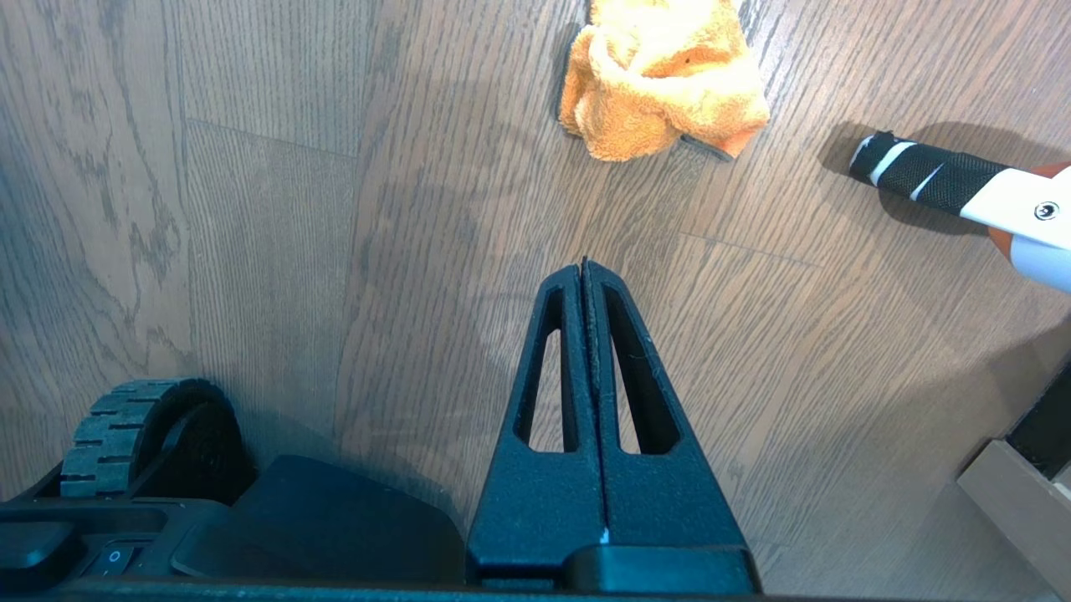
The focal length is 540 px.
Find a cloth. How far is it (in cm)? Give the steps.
Position in the image: (661, 79)
Opposite edges: (564, 81), (762, 81)
Apparent size = 762 − 564 = 198 px
Real size ≈ 12.7 cm
Distance from the camera = focal length × real size / apparent size = 540 × 12.7 / 198 = 34.6 cm
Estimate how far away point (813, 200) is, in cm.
40.7
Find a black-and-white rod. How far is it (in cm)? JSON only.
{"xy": [928, 180], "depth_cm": 31.4}
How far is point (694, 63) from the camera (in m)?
0.322
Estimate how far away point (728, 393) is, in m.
0.488
